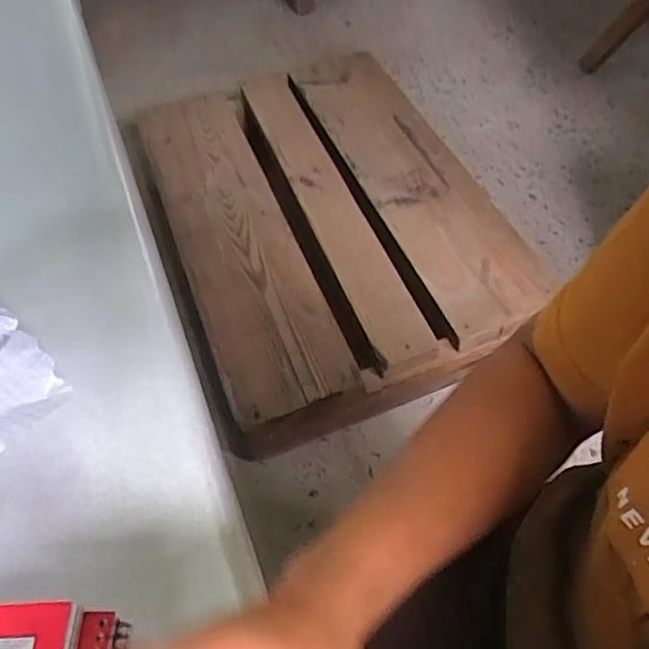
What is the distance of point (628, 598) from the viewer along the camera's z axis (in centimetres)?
27.7

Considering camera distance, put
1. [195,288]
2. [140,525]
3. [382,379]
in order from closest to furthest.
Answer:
[140,525]
[382,379]
[195,288]

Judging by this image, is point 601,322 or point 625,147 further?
point 625,147

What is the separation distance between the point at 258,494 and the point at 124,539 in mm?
866

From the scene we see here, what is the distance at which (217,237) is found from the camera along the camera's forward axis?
4.478ft

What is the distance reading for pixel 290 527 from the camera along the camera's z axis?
116.3 cm

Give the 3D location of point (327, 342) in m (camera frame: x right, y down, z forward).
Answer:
(0.006, 0.034, 1.174)

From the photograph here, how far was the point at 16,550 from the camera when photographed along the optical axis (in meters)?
0.345

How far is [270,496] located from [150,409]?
0.839 m

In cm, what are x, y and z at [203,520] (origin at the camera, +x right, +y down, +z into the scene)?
(-6.9, 11.2, 34.8)

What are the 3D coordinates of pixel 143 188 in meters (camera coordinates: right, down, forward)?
(-0.436, -0.328, 1.470)

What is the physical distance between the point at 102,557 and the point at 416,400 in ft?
3.222

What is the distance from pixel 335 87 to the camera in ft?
5.370

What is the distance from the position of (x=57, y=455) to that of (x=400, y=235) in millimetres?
1037

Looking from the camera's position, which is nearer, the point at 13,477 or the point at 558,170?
the point at 13,477

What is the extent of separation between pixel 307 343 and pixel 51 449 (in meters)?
0.820

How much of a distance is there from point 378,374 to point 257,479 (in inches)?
12.51

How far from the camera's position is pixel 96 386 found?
1.337 feet

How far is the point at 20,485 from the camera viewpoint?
14.41 inches

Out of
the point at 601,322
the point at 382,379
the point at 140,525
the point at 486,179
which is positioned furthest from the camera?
the point at 486,179

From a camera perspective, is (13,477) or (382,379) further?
(382,379)

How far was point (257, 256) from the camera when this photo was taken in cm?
132.3

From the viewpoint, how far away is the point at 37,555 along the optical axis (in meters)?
0.343
